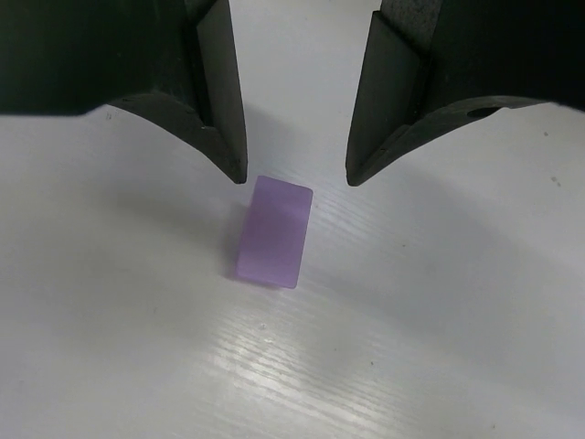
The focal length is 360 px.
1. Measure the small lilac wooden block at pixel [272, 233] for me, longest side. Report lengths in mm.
Around 52 mm.
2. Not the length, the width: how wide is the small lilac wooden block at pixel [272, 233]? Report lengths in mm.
Around 31 mm.
